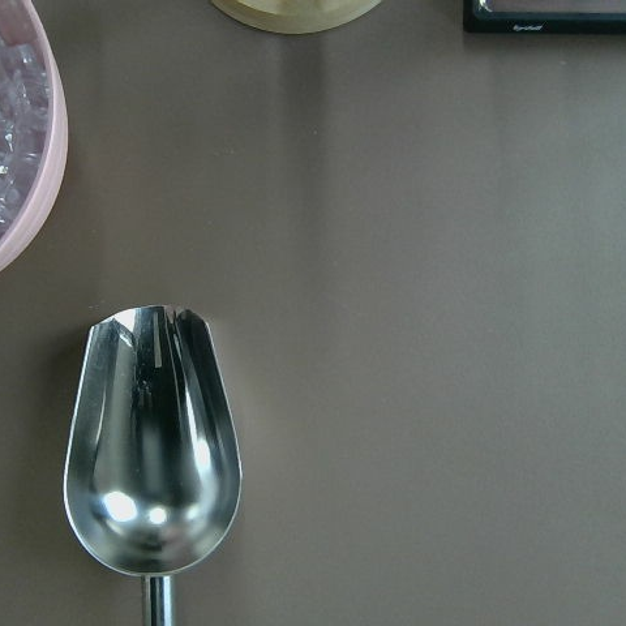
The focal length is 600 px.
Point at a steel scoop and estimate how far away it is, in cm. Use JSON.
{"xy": [153, 468], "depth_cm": 33.6}
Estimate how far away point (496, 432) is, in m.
0.345
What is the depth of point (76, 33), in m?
0.372
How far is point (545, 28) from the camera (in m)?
0.343
